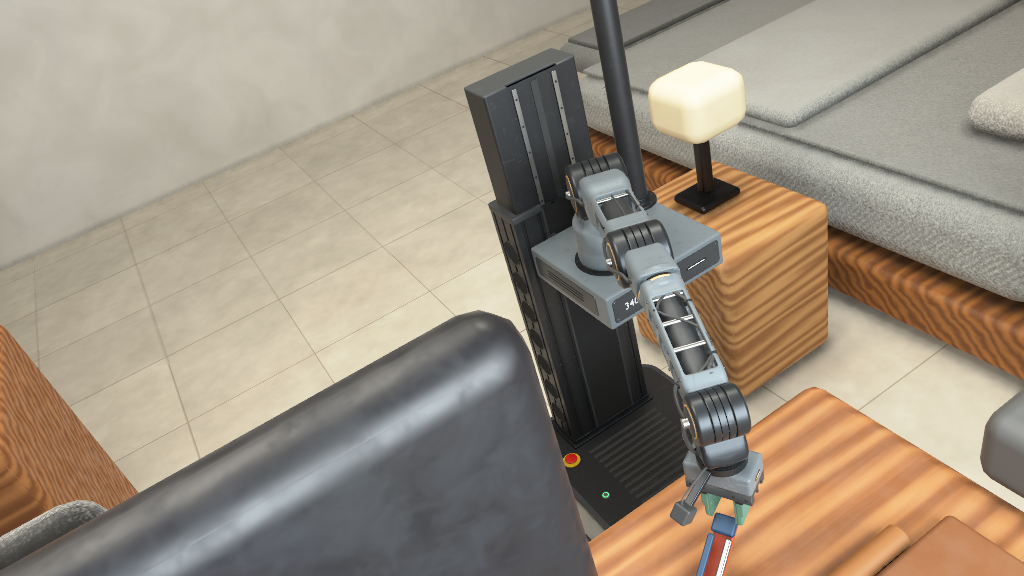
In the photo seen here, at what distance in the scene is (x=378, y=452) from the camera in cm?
51.6

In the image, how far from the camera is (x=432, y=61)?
5516 mm

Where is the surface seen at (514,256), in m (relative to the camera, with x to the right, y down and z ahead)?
(0.006, -0.073, 1.765)

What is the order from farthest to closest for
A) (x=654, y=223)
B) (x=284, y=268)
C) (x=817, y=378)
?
(x=284, y=268) → (x=817, y=378) → (x=654, y=223)

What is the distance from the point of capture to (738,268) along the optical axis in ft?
6.914

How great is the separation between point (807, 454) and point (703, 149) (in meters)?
1.211

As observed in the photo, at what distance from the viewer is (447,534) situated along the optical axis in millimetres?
580

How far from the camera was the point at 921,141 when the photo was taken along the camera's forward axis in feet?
7.804

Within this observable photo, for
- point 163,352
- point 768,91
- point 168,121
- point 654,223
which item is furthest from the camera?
point 168,121

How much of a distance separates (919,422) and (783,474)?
119.0 cm

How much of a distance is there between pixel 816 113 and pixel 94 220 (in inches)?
168.09

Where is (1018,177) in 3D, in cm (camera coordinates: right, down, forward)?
(140.4, -30.6, 211.5)

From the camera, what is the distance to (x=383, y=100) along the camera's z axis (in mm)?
5447

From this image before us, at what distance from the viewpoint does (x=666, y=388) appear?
7.108 ft

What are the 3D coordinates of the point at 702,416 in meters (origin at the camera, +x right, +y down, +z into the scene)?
(0.242, 0.163, 0.968)

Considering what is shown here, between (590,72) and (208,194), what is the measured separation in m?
2.665

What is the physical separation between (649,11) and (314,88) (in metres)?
2.351

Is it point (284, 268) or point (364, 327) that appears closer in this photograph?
point (364, 327)

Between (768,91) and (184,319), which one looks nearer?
(768,91)

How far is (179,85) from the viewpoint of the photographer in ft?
15.547

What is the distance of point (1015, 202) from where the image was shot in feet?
6.667

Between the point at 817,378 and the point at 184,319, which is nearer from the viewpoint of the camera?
the point at 817,378

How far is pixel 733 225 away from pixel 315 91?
12.264 ft
